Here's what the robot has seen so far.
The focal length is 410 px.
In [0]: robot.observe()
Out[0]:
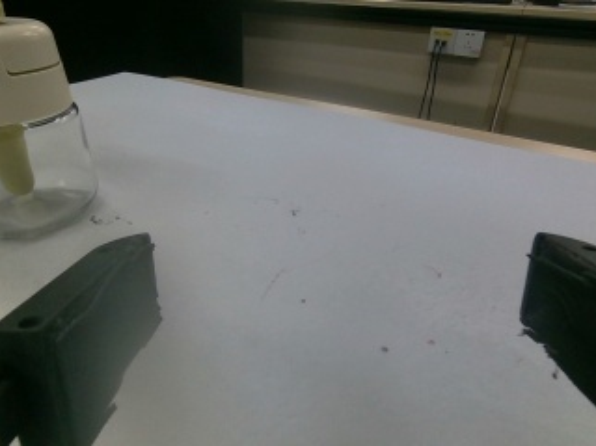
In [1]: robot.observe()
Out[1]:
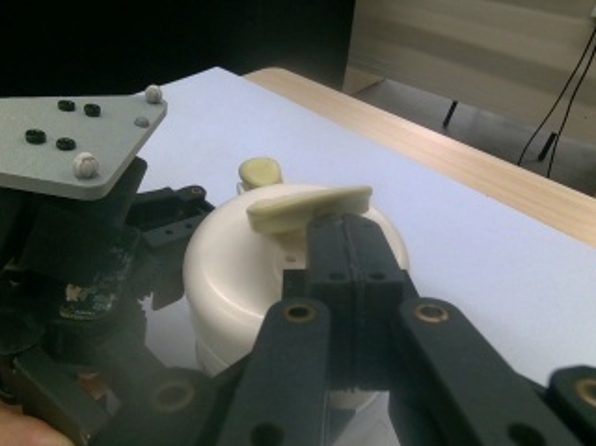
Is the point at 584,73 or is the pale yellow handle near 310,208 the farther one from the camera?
the point at 584,73
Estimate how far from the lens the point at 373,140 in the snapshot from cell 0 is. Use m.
approx. 0.40 m
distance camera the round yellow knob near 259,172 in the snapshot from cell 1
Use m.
approx. 0.17 m
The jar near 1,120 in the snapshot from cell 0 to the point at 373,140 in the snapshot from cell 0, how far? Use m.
approx. 0.30 m
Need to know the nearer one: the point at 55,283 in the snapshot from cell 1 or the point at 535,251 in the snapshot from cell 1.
the point at 55,283 in the snapshot from cell 1
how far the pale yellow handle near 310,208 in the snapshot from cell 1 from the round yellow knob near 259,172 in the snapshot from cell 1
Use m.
approx. 0.08 m
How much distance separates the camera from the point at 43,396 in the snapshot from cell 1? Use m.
approx. 0.11 m
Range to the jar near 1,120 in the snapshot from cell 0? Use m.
approx. 0.21 m
